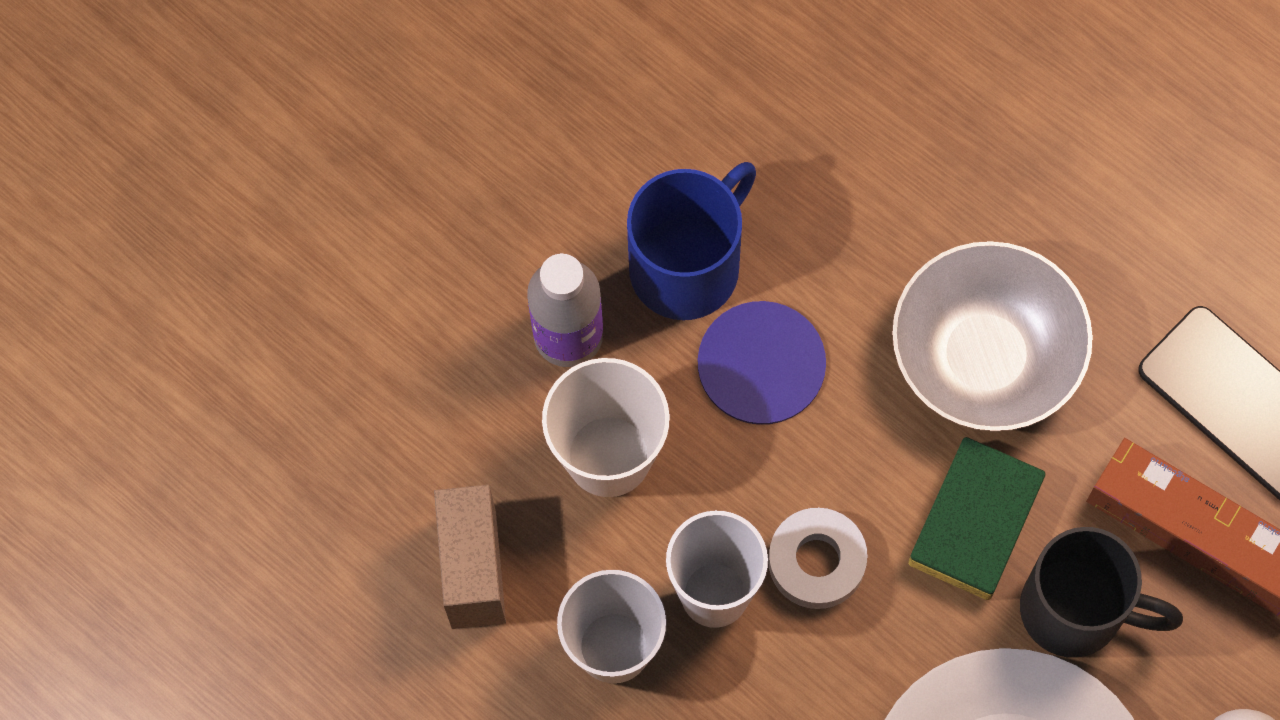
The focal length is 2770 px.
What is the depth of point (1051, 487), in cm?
201.2
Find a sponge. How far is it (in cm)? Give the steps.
Position in the image: (976, 518)
Edge pixels: (948, 582), (1005, 454)
Size in pixels = sqrt((1005 - 948)^2 + (582 - 454)^2) = 140 px
Real size: about 10.3 cm
Depth = focal length * real size / size in pixels = 2770 * 10.3 / 140 = 203.8 cm
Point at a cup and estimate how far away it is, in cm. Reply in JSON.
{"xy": [716, 566], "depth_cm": 199.3}
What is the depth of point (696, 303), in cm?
202.2
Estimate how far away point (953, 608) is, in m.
1.986
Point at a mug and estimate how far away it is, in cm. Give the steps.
Position in the image: (687, 240)
Edge pixels: (670, 318), (695, 170)
Size in pixels = sqrt((695 - 670)^2 + (318 - 170)^2) = 150 px
Real size: about 11.5 cm
Depth = focal length * real size / size in pixels = 2770 * 11.5 / 150 = 212.4 cm
